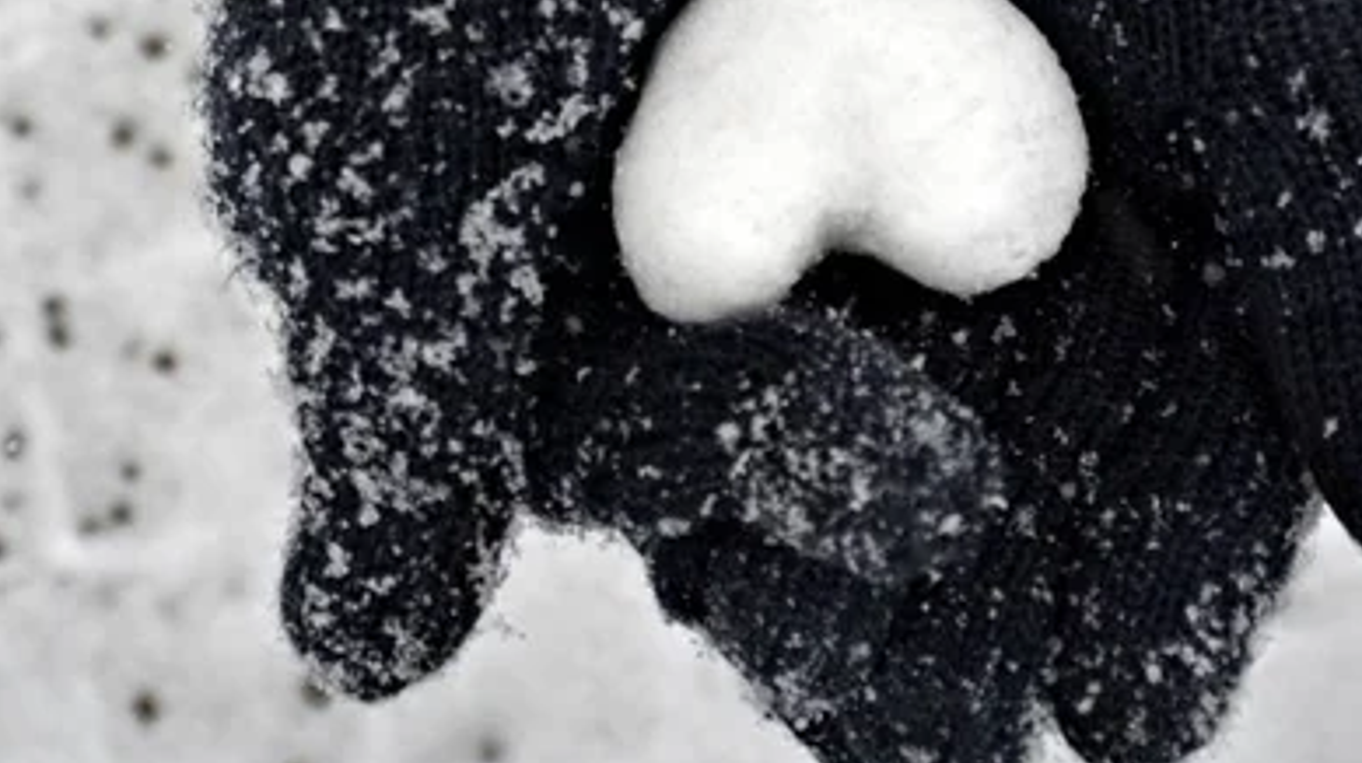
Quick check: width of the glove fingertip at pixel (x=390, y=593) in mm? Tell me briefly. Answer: 26 mm
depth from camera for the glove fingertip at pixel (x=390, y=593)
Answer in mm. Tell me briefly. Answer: Depth: 277 mm.
